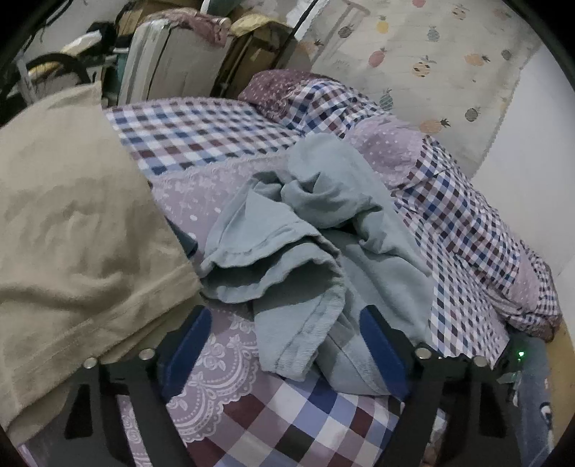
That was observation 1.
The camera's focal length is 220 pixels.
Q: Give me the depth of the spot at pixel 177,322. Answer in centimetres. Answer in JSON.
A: {"result_cm": 12.8}
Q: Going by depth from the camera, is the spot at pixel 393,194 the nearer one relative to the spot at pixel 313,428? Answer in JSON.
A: {"result": false}
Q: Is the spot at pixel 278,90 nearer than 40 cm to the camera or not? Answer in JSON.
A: {"result": false}
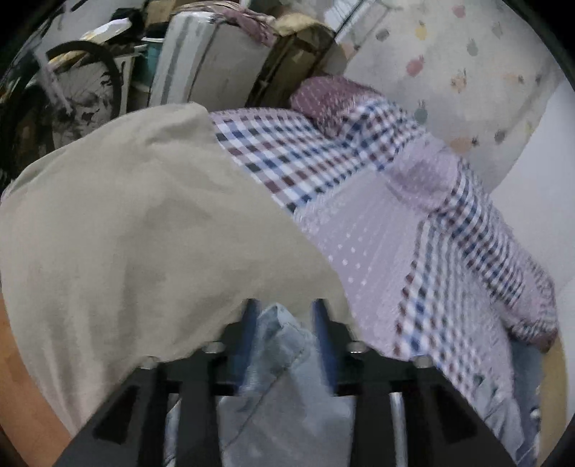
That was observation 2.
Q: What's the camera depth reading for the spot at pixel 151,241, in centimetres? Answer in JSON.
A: {"result_cm": 12.5}
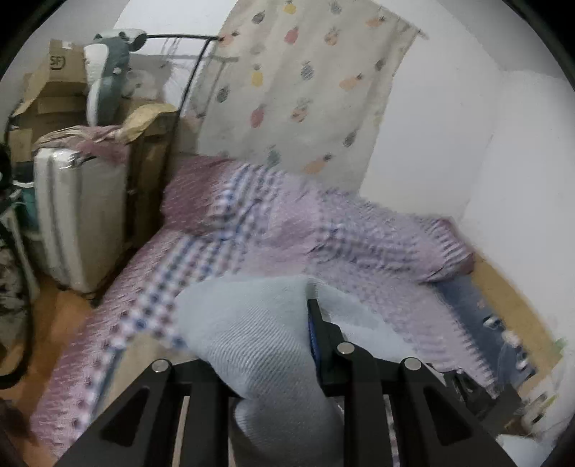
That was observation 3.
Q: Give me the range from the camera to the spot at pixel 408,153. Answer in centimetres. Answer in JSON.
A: {"result_cm": 125.5}
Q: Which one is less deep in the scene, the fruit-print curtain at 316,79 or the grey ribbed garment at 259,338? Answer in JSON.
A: {"result": "grey ribbed garment"}
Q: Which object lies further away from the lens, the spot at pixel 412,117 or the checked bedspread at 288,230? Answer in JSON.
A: {"result": "spot at pixel 412,117"}
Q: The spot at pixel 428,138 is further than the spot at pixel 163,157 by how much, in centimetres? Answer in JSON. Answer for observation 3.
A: {"result_cm": 17.9}
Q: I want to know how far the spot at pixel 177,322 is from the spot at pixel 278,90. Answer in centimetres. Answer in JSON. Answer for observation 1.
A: {"result_cm": 74.3}
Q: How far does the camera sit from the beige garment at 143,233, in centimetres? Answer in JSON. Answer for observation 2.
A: {"result_cm": 12.3}
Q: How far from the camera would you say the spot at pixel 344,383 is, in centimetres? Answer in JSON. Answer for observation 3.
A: {"result_cm": 6.7}
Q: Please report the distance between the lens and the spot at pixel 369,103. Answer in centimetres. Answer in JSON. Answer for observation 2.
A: {"result_cm": 61.8}
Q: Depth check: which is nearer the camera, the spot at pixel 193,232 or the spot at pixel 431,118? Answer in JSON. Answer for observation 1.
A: {"result": "spot at pixel 193,232"}
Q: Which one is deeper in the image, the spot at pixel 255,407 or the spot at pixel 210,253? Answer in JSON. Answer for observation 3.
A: {"result": "spot at pixel 210,253"}
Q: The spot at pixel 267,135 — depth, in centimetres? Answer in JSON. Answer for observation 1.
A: {"result_cm": 51.2}
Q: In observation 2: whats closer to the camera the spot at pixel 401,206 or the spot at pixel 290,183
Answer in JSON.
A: {"result": "spot at pixel 290,183"}
